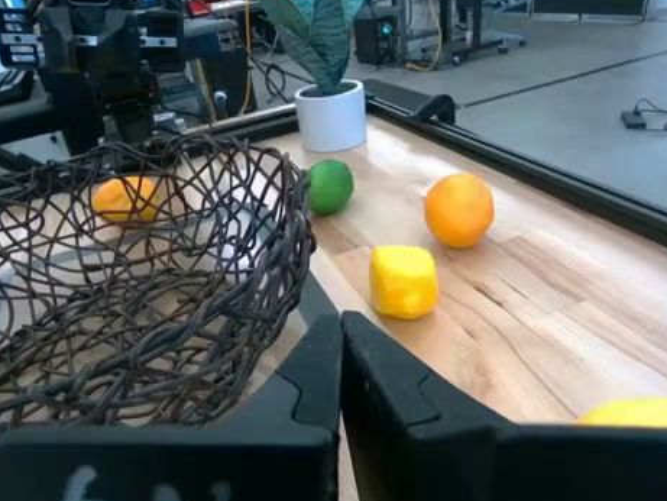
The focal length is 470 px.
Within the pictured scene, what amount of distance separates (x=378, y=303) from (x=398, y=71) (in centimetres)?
417.2

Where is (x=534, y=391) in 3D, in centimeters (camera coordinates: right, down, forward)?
(10.9, 7.7, 26.6)

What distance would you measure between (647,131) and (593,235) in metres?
2.773

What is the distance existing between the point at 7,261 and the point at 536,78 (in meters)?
3.755

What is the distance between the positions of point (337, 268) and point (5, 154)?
544 mm

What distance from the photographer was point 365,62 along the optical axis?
4271 mm

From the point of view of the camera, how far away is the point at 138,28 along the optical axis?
459mm

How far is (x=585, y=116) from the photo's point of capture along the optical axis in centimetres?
297.0

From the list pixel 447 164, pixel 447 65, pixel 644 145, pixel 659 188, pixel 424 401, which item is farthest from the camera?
pixel 447 65

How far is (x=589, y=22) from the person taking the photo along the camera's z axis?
484.0cm

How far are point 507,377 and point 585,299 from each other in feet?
0.306

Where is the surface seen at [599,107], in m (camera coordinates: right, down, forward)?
(1.638, -0.882, 3.052)

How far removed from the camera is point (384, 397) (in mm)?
70

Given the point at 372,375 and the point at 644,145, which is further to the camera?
the point at 644,145

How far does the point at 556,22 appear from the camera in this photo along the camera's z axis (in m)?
5.013

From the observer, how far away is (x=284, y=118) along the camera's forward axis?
0.736m

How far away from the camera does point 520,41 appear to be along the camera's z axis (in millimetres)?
4367

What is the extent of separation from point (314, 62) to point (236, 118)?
17.8cm

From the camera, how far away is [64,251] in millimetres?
453

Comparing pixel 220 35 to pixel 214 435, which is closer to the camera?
pixel 214 435

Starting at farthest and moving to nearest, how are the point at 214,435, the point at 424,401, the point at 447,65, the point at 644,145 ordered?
the point at 447,65 → the point at 644,145 → the point at 424,401 → the point at 214,435

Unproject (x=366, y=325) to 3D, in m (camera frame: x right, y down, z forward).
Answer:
(0.007, 0.015, 0.098)

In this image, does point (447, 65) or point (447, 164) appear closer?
point (447, 164)
